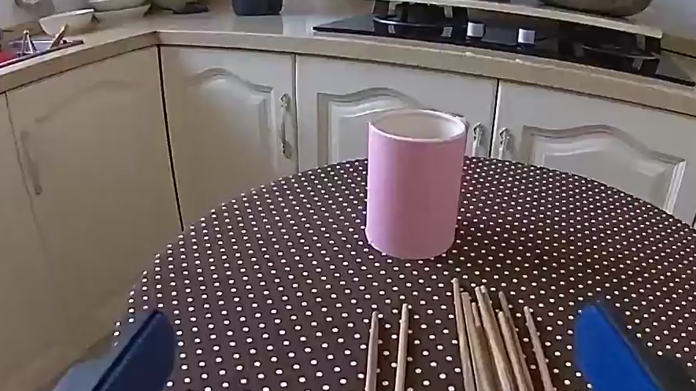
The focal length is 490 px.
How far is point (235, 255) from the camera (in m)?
0.408
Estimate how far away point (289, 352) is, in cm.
30.8
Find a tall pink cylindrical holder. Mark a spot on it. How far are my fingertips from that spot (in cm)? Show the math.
Where the fingertips would meet: at (373, 298), depth ≈ 13.1 cm
Tall pink cylindrical holder: at (416, 148), depth ≈ 37.2 cm
Forward = object depth - fingertip depth = 37.2 - 13.1 = 24.1 cm
Right of the fingertips ≈ 3.2 cm
Down from the fingertips ≈ -5.3 cm
Straight-line distance = √(forward² + right² + down²) = √(24.1² + 3.2² + (-5.3)²) = 24.9 cm
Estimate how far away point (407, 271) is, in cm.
39.8
